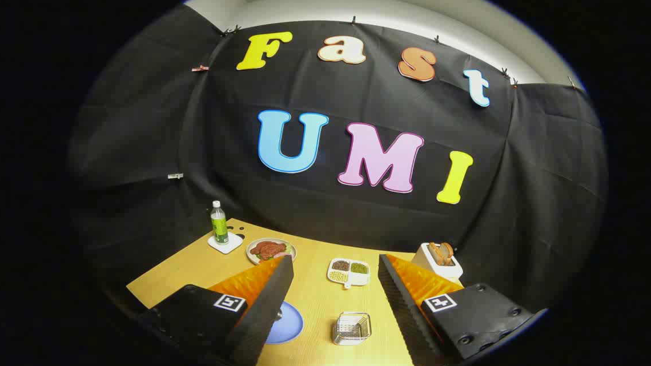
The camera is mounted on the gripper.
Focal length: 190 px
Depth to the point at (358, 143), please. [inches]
Roughly 31.7 inches
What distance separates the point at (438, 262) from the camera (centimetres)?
Roughly 44.9 centimetres
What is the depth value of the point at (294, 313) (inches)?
Roughly 15.5 inches
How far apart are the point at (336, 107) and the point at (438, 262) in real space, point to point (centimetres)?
Roughly 81.6 centimetres
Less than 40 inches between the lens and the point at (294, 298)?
Yes
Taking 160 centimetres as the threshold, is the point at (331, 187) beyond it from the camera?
No
